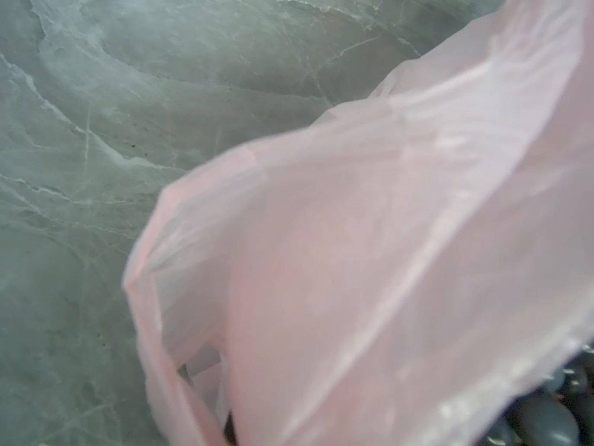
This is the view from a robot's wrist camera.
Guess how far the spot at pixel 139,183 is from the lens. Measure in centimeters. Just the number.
14.4
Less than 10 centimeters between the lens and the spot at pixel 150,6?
no
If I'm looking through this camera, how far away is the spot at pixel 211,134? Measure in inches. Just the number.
6.5
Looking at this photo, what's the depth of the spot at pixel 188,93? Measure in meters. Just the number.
0.167
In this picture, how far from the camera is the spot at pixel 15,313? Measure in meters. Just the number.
0.114
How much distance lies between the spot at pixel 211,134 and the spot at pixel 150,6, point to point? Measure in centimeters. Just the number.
9.4
